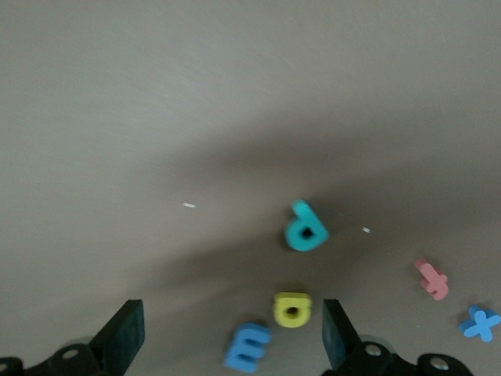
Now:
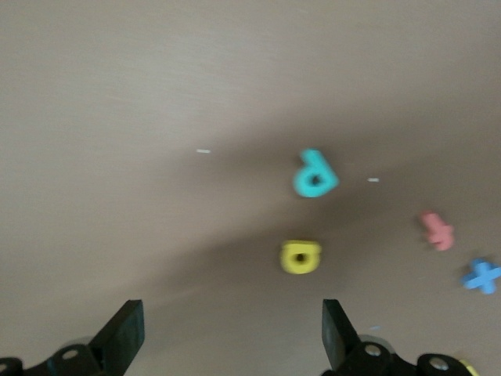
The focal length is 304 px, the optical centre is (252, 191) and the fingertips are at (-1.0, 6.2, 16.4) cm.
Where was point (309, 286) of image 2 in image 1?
[302, 337]
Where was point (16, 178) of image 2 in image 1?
out of view
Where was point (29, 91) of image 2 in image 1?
out of view
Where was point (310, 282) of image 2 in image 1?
[303, 333]
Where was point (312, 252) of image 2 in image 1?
[303, 306]
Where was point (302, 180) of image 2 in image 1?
[293, 233]
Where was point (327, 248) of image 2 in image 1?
[318, 300]
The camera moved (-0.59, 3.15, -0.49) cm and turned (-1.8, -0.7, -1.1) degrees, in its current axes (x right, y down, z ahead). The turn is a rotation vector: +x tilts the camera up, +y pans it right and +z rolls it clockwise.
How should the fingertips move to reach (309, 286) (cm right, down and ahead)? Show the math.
Same point in image 1: (302, 337)
Lens distortion: small
Corrected for the turn = (302, 337) rotated by (1.8, 0.7, 1.1) degrees = (302, 327)
Disparity in y = 327 - 286 = 41 px
Pixels from centre = 327 - 191 = 136 px
Depth = (focal length * move down - pixels from centre * move ahead) / disparity = (304 * 3.15 - 136 * (-0.49)) / 41 = (957.6 - (-66.64)) / 41 = 1024.24 / 41 = 25.0 cm
Right of the camera = (x - centre x) * depth / focal length = (309 - 252) * 25.0 / 304 = 4.7 cm
Down from the camera = (y - centre y) * depth / focal length = (286 - 191) * 25.0 / 304 = 7.8 cm
From the fingertips = (right, down, depth) - fingertips = (4.7, 7.8, 25.0) - (-1.0, 6.2, 16.4) = (5.7, 1.6, 8.6) cm
Between the fingers? no
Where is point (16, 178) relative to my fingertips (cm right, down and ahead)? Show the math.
Same point in image 1: out of view, so can't triangulate
Depth by eye ≈ 21.4 cm
Right of the camera ≈ -16.8 cm
Down from the camera ≈ -0.9 cm
From the fingertips = (right, down, depth) - fingertips = (-16.8, -0.9, 21.4) - (-1.0, 6.2, 16.4) = (-15.8, -7.1, 5.0) cm
Between the fingers? no
